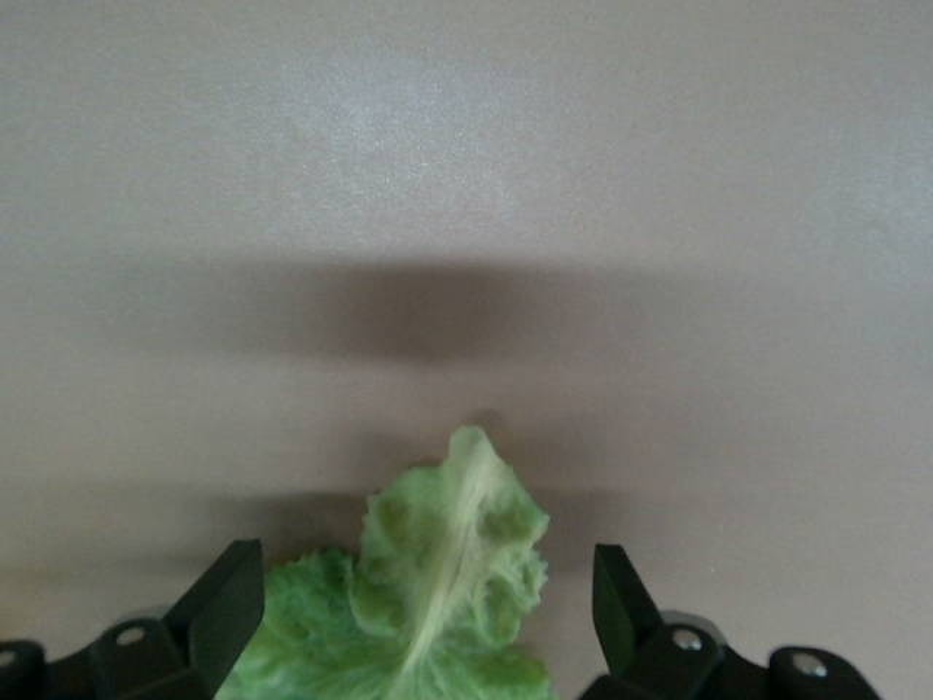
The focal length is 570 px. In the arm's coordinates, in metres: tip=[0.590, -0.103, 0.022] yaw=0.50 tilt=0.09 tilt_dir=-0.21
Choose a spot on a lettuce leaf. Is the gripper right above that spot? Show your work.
Lettuce leaf: at (438, 598)
Spot straight below the gripper: (432, 537)
Error right in the image ≈ 0.001 m
Error up in the image ≈ -0.021 m
Image right, in the arm's axes = (cos(yaw), sin(yaw)) = (cos(0.50), sin(0.50)) = (0.878, 0.479)
Image up, in the arm's axes = (-sin(yaw), cos(yaw)) = (-0.479, 0.878)
Move = error right · image right + error up · image up = 0.001 · (0.878, 0.479) + (-0.021) · (-0.479, 0.878) = (0.011, -0.018) m
Target = tip + move = (0.590, -0.103) + (0.011, -0.018) = (0.601, -0.121) m
Length of the move = √(0.011² + (-0.018)²) = 0.021 m
Lined up (within 0.02 m)? 0.021 ≥ 0.02, so no
